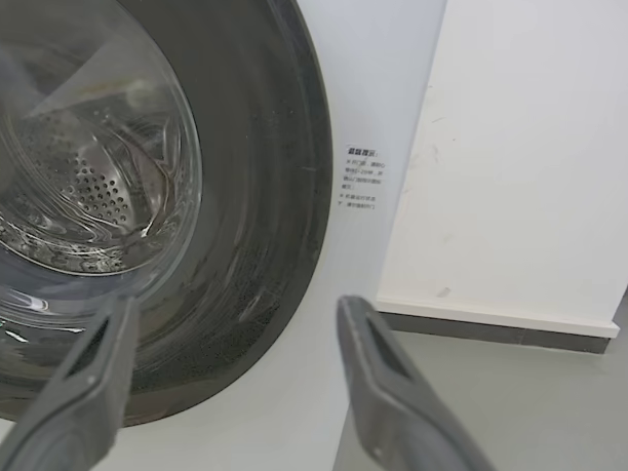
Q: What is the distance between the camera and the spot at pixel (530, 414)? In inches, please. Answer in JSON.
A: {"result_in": 39.2}
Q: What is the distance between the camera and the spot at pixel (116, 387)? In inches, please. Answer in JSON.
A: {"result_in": 3.6}
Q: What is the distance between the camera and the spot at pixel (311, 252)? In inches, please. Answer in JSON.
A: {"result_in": 15.7}
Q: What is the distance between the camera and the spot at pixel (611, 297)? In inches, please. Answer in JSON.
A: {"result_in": 47.5}
